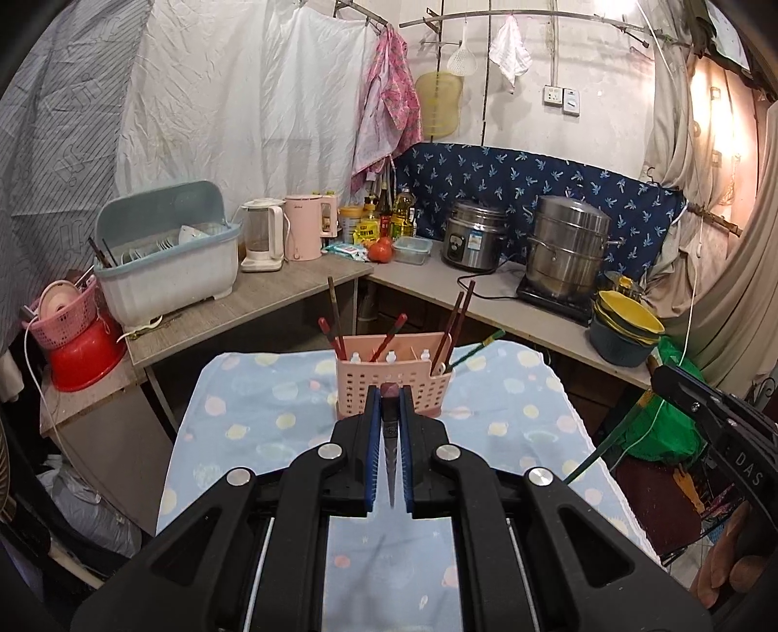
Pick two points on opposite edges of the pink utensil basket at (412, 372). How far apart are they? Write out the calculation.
Real size ≈ 18.1 cm
Opposite edges: (337, 376), (451, 374)
Size in the image = √((451 - 337)² + (376 - 374)²) = 114 px
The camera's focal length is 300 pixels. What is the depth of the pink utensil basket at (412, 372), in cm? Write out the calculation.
Depth = focal length · real size / size in the image = 300 · 18.1 / 114 = 47.6 cm
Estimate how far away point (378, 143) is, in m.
1.305
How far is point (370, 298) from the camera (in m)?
1.209
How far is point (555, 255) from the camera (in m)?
0.832
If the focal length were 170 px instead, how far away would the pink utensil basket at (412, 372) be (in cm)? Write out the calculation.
Depth = focal length · real size / size in the image = 170 · 18.1 / 114 = 27.0 cm
